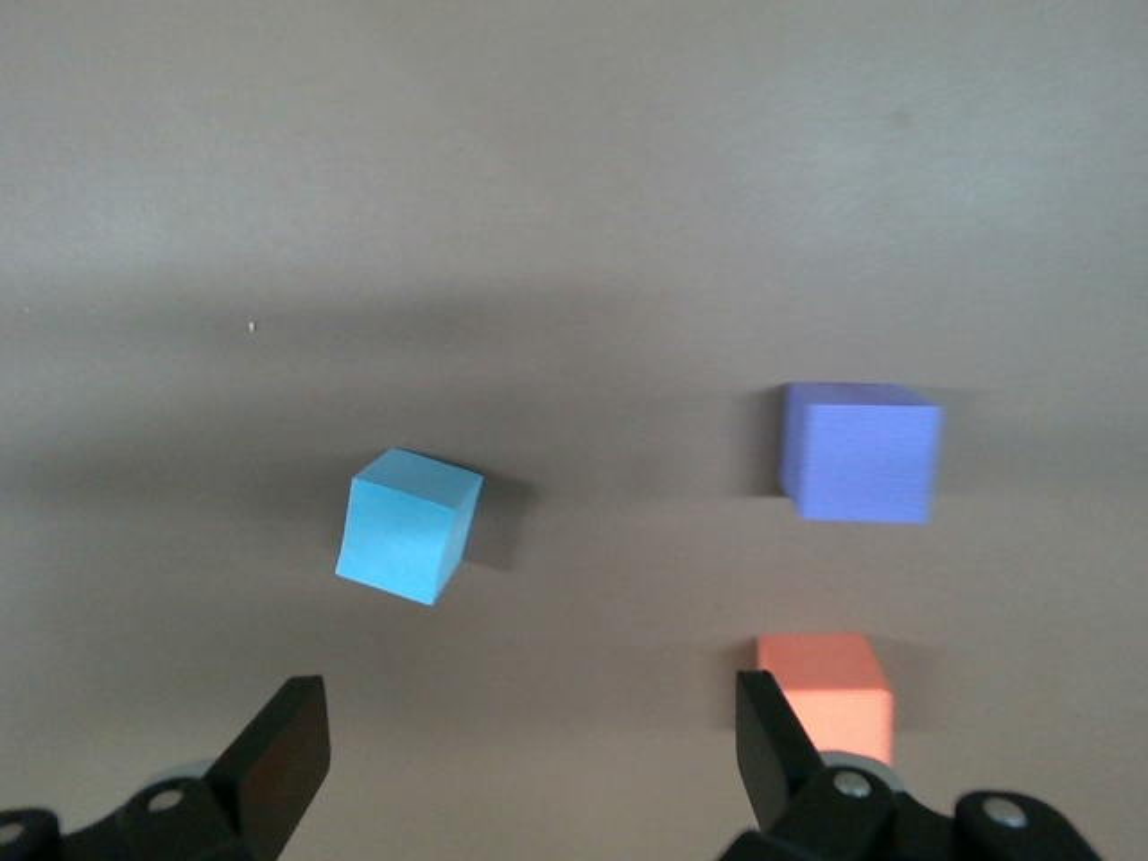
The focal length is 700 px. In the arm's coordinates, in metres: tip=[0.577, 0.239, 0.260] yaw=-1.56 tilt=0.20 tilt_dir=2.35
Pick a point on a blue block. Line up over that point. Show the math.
Blue block: pixel (409, 524)
Where the gripper would land: (618, 425)
Error right in the picture ≈ -0.107 m
Error up in the picture ≈ -0.042 m
Picture right, in the arm's axes = (cos(yaw), sin(yaw)) = (cos(-1.56), sin(-1.56)) = (0.011, -1.000)
Picture up, in the arm's axes = (-sin(yaw), cos(yaw)) = (1.000, 0.011)
Move = error right * picture right + error up * picture up = -0.107 * (0.011, -1.000) + (-0.042) * (1.000, 0.011) = (-0.043, 0.107) m
Target = tip + move = (0.577, 0.239) + (-0.043, 0.107) = (0.534, 0.346) m
Distance to move = sqrt((-0.043)^2 + 0.107^2) = 0.115 m
Lined up already (within 0.02 m)? 0.115 >= 0.02, so no
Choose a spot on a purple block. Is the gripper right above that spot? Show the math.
Purple block: pixel (858, 451)
Where the gripper would land: (618, 425)
Error right in the picture ≈ 0.122 m
Error up in the picture ≈ 0.004 m
Picture right, in the arm's axes = (cos(yaw), sin(yaw)) = (cos(-1.56), sin(-1.56)) = (0.011, -1.000)
Picture up, in the arm's axes = (-sin(yaw), cos(yaw)) = (1.000, 0.011)
Move = error right * picture right + error up * picture up = 0.122 * (0.011, -1.000) + 0.004 * (1.000, 0.011) = (0.005, -0.122) m
Target = tip + move = (0.577, 0.239) + (0.005, -0.122) = (0.582, 0.117) m
Distance to move = sqrt(0.005^2 + (-0.122)^2) = 0.122 m
Lined up (within 0.02 m)? 0.122 >= 0.02, so no
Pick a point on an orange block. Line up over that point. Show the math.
Orange block: pixel (826, 696)
Where the gripper would land: (618, 425)
Error right in the picture ≈ 0.119 m
Error up in the picture ≈ -0.136 m
Picture right, in the arm's axes = (cos(yaw), sin(yaw)) = (cos(-1.56), sin(-1.56)) = (0.011, -1.000)
Picture up, in the arm's axes = (-sin(yaw), cos(yaw)) = (1.000, 0.011)
Move = error right * picture right + error up * picture up = 0.119 * (0.011, -1.000) + (-0.136) * (1.000, 0.011) = (-0.135, -0.120) m
Target = tip + move = (0.577, 0.239) + (-0.135, -0.120) = (0.442, 0.119) m
Distance to move = sqrt((-0.135)^2 + (-0.120)^2) = 0.181 m
Lined up already (within 0.02 m)? 0.181 >= 0.02, so no
